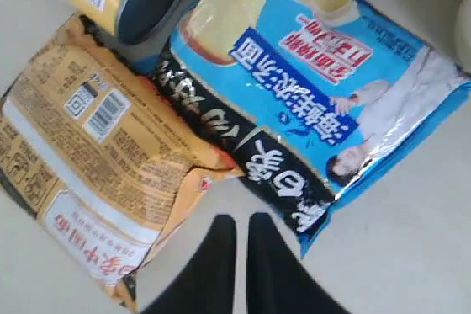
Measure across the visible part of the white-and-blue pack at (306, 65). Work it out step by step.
Actual size ≈ 12.4 cm
Edge pixels: (220, 147), (370, 5)
Size in pixels = √((370 − 220)² + (147 − 5)²) = 207 px
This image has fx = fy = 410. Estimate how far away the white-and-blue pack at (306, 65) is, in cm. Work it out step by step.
Distance from the camera = focal length × actual size ÷ size in pixels = 410 × 12.4 ÷ 207 = 24.6 cm
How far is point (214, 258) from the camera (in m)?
0.089
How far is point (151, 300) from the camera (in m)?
0.314
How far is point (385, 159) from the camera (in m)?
0.238
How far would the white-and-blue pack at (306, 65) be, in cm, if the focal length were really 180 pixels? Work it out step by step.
Distance from the camera = focal length × actual size ÷ size in pixels = 180 × 12.4 ÷ 207 = 10.8 cm
